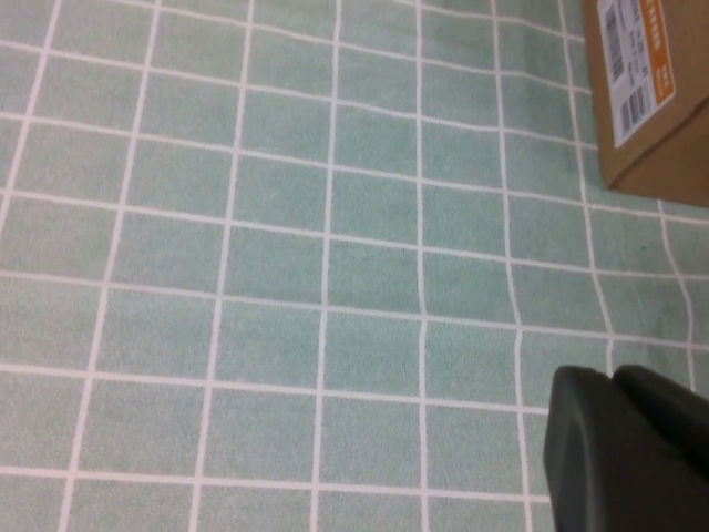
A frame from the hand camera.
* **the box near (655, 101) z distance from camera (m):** 0.323
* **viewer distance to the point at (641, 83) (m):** 0.335
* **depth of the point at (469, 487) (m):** 0.285
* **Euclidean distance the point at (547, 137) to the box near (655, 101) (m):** 0.059
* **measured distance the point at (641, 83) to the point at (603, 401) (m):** 0.287
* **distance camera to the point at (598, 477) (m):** 0.074
